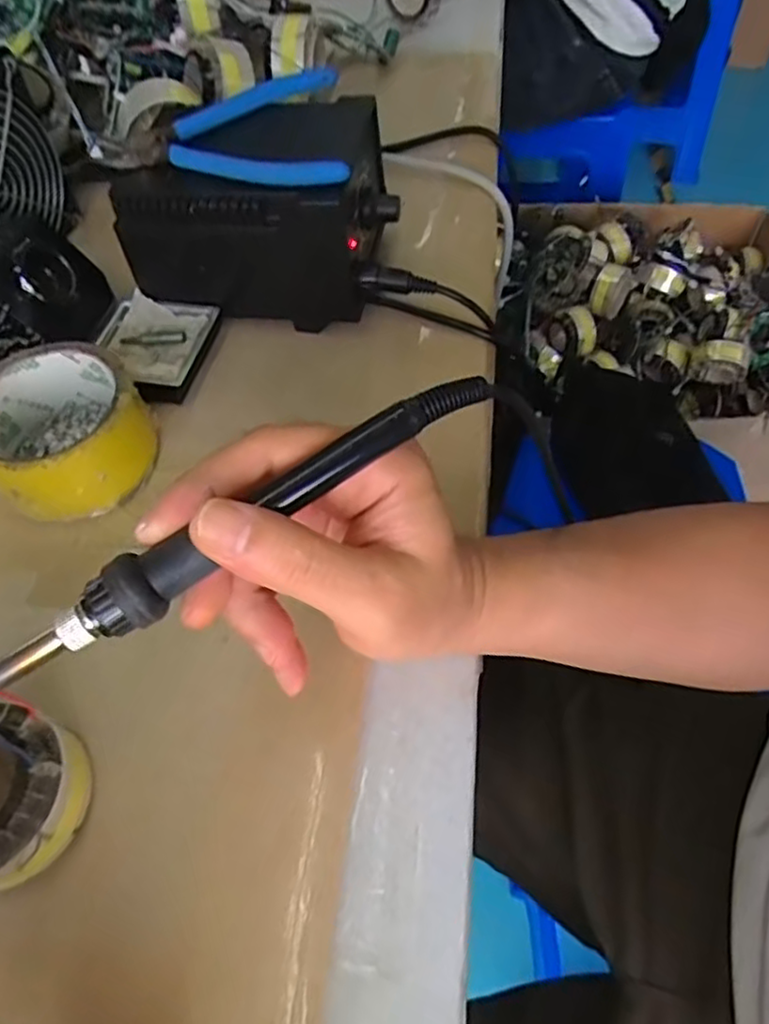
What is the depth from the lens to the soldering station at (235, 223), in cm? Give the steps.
Edge pixels: (112, 208), (399, 208)
True size across the line of sight ≈ 17.5 cm
Size in pixels = 399 − 112 = 287 px
Focal length ≈ 650 px
Depth = focal length × true size / size in pixels = 650 × 17.5 / 287 = 39.6 cm
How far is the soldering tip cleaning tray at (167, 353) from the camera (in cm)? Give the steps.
Edge pixels: (197, 305), (148, 403)
True size across the line of sight ≈ 6.6 cm
Size in pixels = √((197 − 148)² + (403 − 305)²) = 110 px
Depth = focal length × true size / size in pixels = 650 × 6.6 / 110 = 39.0 cm
